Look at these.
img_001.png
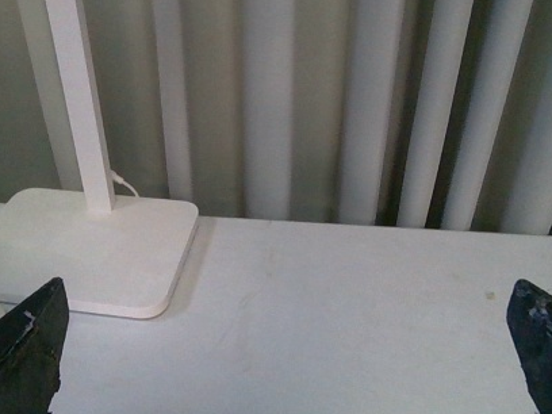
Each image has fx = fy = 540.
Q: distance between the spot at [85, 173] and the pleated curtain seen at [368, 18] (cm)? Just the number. 32.2
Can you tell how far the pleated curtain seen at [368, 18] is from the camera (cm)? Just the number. 51.1
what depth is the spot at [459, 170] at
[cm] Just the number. 58.3
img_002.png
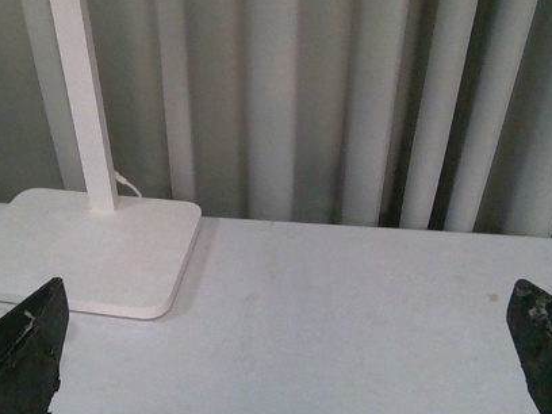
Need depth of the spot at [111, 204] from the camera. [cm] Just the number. 56.9
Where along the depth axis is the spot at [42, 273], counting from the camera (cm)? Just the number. 49.1
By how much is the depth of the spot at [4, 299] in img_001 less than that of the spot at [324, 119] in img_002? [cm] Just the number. 13.6
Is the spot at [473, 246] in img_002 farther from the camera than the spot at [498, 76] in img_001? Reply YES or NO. YES
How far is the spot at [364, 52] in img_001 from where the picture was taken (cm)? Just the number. 53.1
